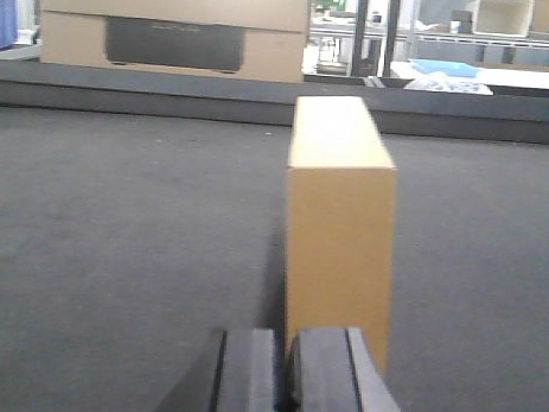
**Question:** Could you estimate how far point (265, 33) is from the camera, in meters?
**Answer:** 1.034 m

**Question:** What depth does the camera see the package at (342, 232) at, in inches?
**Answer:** 11.5 in

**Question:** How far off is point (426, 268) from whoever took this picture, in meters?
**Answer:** 0.541 m

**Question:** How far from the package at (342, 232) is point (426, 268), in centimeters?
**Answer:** 27.4 cm

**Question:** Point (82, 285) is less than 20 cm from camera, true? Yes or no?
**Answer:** no

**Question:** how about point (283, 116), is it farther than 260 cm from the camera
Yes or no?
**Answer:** no

